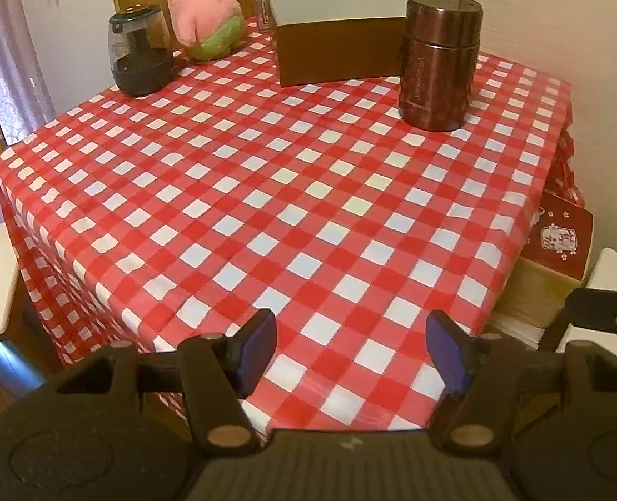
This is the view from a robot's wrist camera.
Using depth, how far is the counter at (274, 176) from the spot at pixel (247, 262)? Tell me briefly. ~14.7 centimeters
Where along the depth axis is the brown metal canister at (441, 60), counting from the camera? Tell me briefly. The camera is 49.9 centimeters from the brown metal canister at (441, 60).
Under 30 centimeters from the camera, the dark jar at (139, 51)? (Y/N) N.
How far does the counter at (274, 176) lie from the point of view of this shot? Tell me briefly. Roughly 52.1 centimeters from the viewpoint.
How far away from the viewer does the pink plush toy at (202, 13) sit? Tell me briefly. The depth is 70.7 centimeters.
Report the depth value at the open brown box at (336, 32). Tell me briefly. 62.5 centimeters from the camera.
